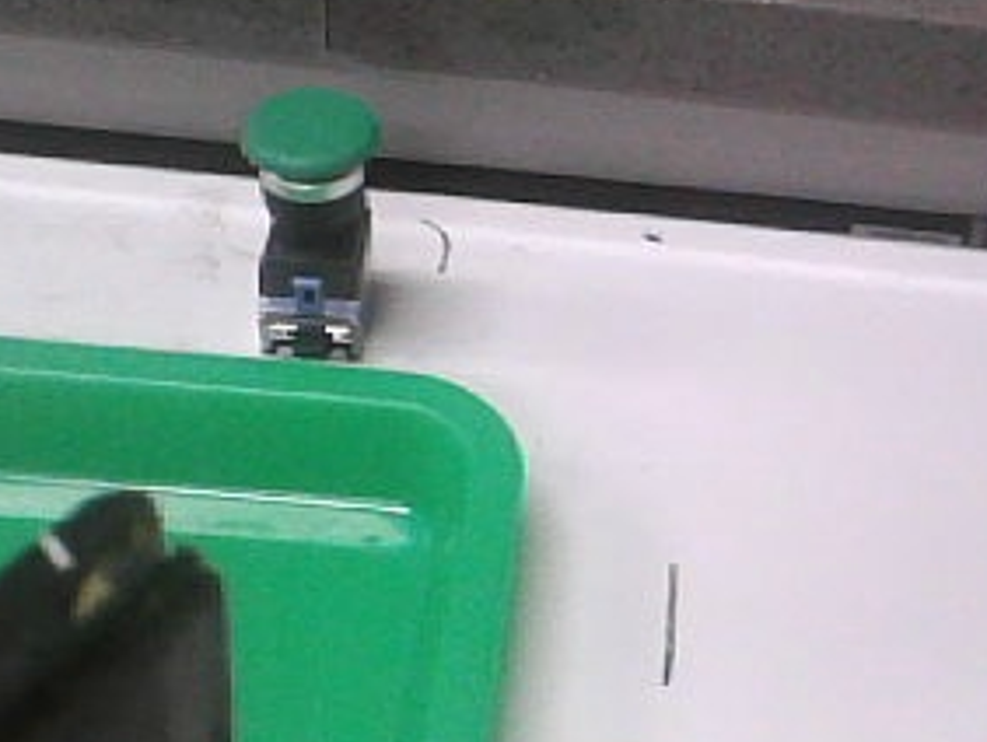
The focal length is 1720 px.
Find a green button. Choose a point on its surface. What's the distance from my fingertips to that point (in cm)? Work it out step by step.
Where the fingertips would meet: at (729, 604), depth ≈ 11.7 cm
Green button: at (302, 134), depth ≈ 48.3 cm
Ahead = object depth - fingertip depth = 48.3 - 11.7 = 36.6 cm
Right of the fingertips ≈ -11.0 cm
Down from the fingertips ≈ -3.1 cm
Straight-line distance = √(ahead² + right² + down²) = √(36.6² + (-11.0)² + (-3.1)²) = 38.3 cm
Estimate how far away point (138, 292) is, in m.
0.531
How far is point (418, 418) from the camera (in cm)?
46.1
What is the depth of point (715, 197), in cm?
59.2
